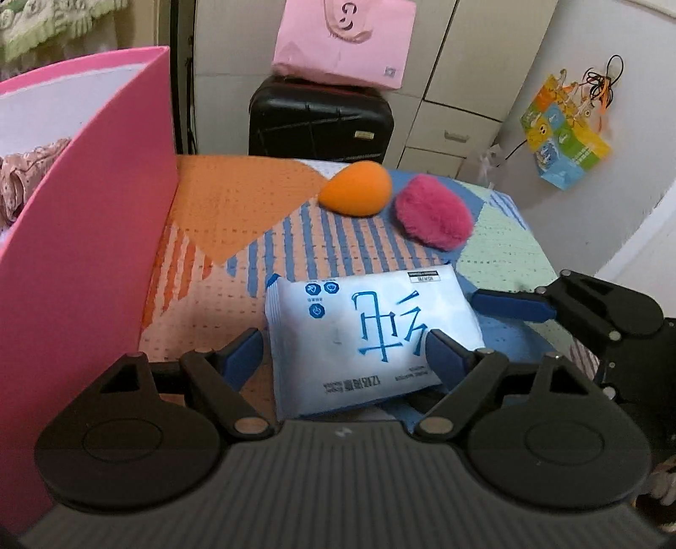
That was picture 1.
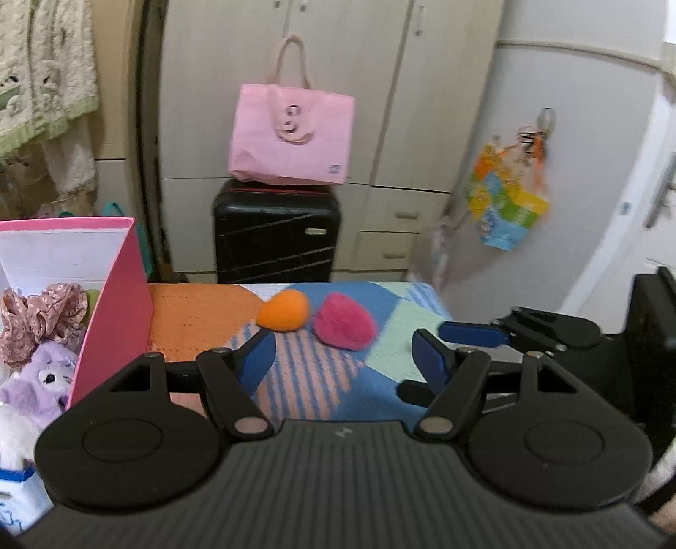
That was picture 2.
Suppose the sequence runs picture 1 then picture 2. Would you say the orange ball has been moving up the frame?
no
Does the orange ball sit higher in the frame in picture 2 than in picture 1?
no
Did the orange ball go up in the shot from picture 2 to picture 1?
yes
